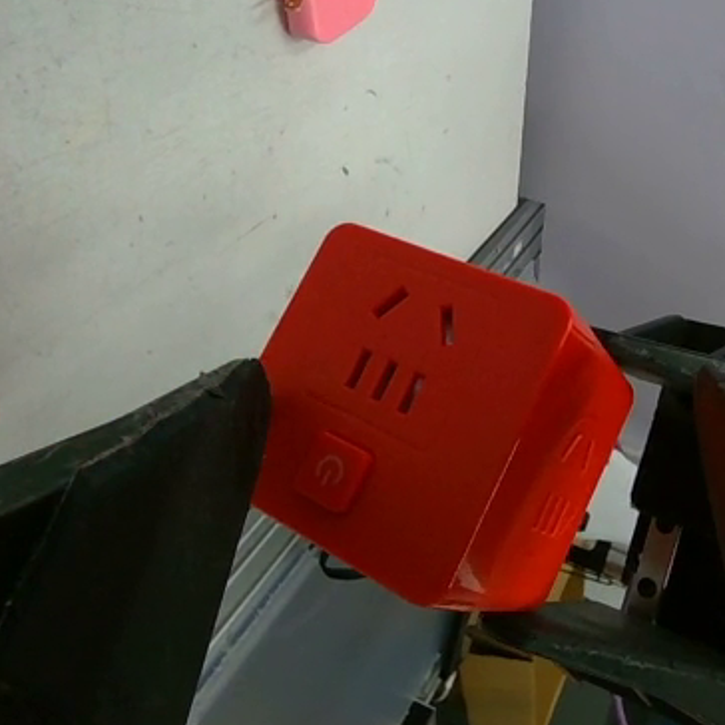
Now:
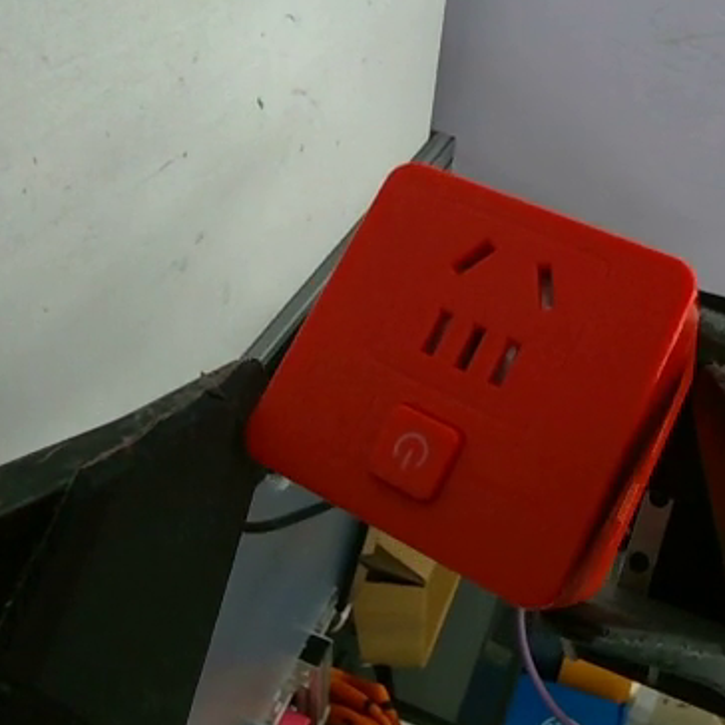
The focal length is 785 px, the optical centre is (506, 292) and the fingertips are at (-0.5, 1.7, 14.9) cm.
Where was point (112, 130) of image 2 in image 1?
[209, 193]
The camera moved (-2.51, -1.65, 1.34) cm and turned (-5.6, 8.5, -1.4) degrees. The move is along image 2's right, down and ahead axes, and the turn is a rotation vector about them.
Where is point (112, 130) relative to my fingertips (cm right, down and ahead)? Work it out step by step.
Same point in image 1: (209, 193)
Lens distortion: small
Without the rotation = (209, 193) rotated by (5.6, -8.5, 1.4) degrees = (63, 94)
Shift in x = 63 − 112 = -49 px
Pixels from centre = 63 − 506 = -443 px
Depth = (focal length × move right − pixels from centre × move ahead) / shift = (785 × (-2.51) − (-443) × 1.34) / (-49) = (-1970.35 − (-593.62)) / (-49) = -1376.73 / (-49) = 28.1 cm
Right of the camera ≈ -14.2 cm
Down from the camera ≈ -5.9 cm
From the fingertips = (right, down, depth) − fingertips = (-14.2, -5.9, 28.1) − (-0.5, 1.7, 14.9) = (-13.7, -7.6, 13.2) cm
Between the fingers? no
